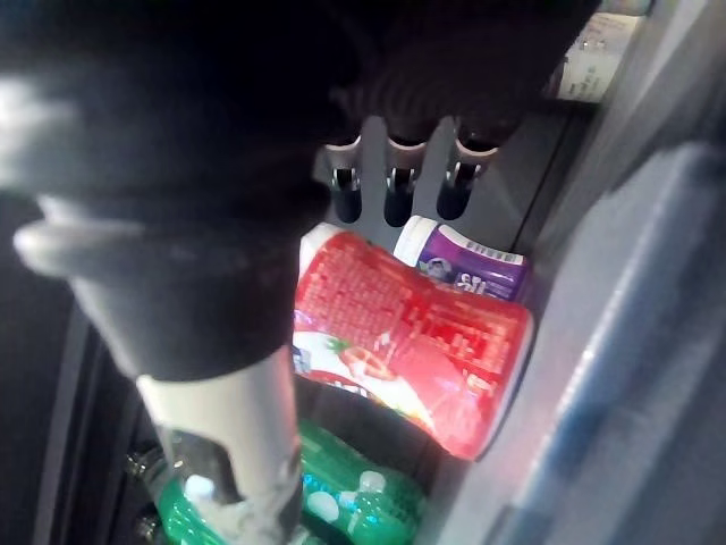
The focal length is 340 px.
What distance separates pixel 581,468 from the camera in mm? Format: JSON
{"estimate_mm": 64}

distance camera pixel 617,277
I need it in mm. Format: JSON
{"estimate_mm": 60}

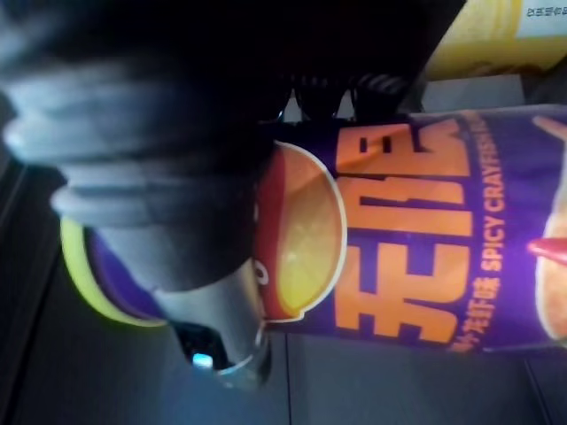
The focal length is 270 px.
What distance separates the purple chips can at 426,239 from the camera in mm? Format: JSON
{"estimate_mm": 70}

distance camera pixel 497,152
I need it in mm. Format: JSON
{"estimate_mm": 75}

